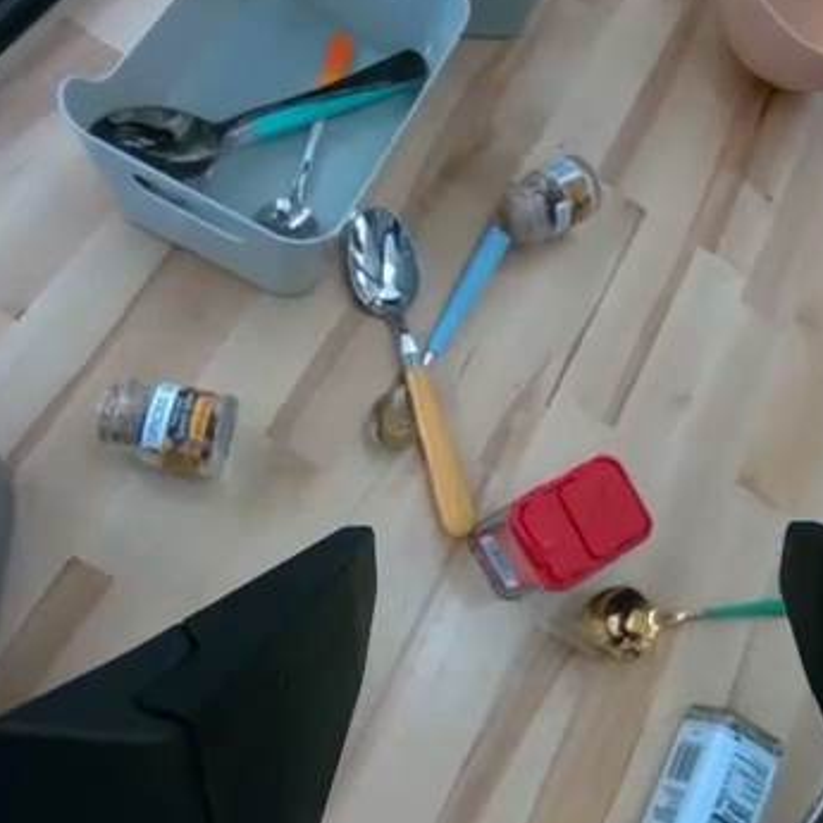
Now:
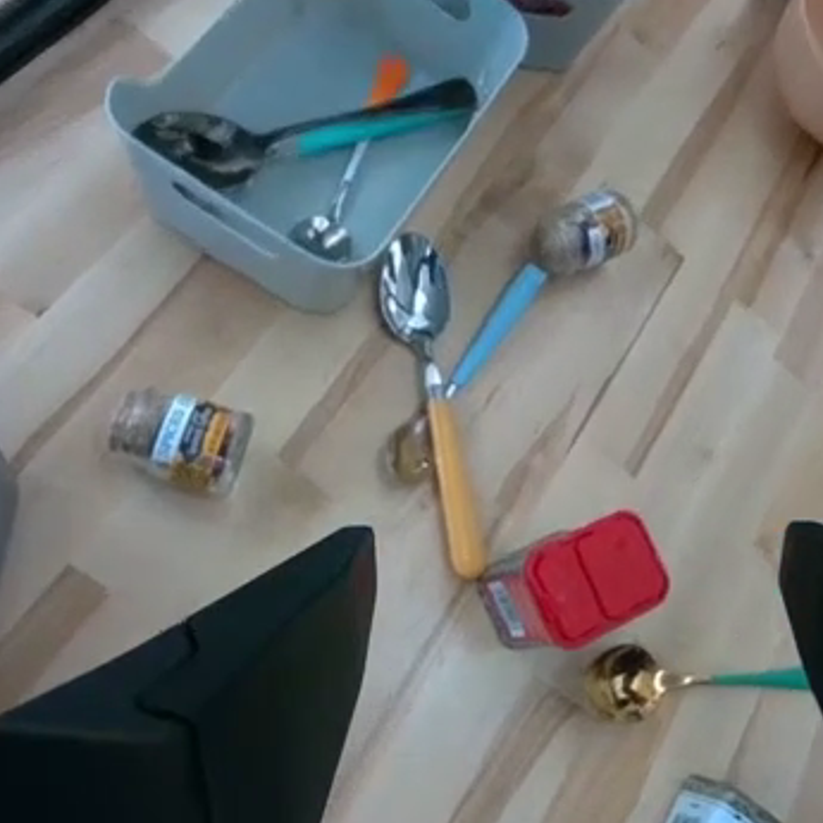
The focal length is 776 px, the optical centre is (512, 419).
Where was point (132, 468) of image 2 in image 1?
[124, 457]
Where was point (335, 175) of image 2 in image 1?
[294, 156]
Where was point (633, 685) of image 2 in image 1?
[628, 625]
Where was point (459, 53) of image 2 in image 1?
[404, 26]
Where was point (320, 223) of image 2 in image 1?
[284, 205]
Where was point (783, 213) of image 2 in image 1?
[740, 158]
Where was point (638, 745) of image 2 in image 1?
[638, 680]
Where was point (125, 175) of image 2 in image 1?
[89, 173]
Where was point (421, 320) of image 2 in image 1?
[391, 291]
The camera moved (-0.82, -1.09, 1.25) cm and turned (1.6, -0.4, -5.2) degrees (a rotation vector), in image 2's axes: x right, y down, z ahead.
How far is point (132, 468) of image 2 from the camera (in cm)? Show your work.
Match in image 1: (124, 457)
Lens distortion: small
With the camera's turn undone = (124, 457) rotated by (-1.6, 0.4, 5.2) degrees = (127, 444)
Disparity in y = 444 - 468 = -24 px
Pixels from centre = 444 - 419 = 25 px
Depth = (focal length × move down - pixels from centre × move ahead) / disparity = (776 × (-1.09) - 25 × 1.25) / (-24) = (-845.84 - 31.25) / (-24) = -877.09 / (-24) = 36.5 cm
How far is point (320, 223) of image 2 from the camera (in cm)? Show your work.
Match in image 1: (284, 205)
Lens distortion: small
With the camera's turn undone = (284, 205) rotated by (-1.6, 0.4, 5.2) degrees = (311, 209)
Disparity in y = 209 - 223 = -14 px
Pixels from centre = 209 - 419 = -210 px
Depth = (focal length × move down - pixels from centre × move ahead) / disparity = (776 × (-1.09) - (-210) × 1.25) / (-14) = (-845.84 - (-262.5)) / (-14) = -583.34 / (-14) = 41.7 cm
